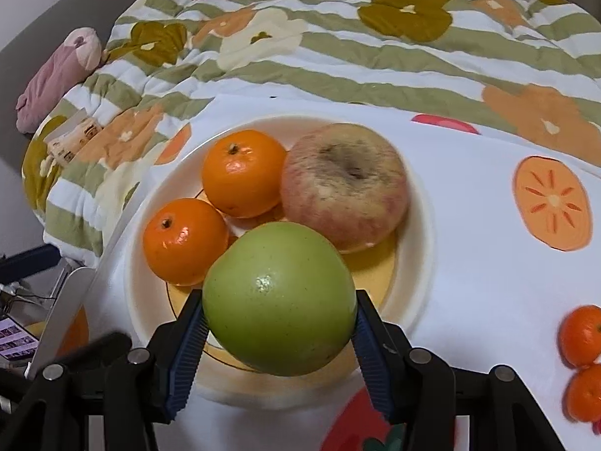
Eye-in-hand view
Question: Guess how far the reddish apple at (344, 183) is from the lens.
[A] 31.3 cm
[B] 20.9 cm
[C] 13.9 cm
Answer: C

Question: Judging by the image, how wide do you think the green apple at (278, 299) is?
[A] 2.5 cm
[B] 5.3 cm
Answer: B

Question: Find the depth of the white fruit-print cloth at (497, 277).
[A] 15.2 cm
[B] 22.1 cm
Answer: A

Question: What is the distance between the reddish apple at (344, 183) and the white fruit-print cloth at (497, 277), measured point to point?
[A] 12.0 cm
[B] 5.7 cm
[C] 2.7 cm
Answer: A

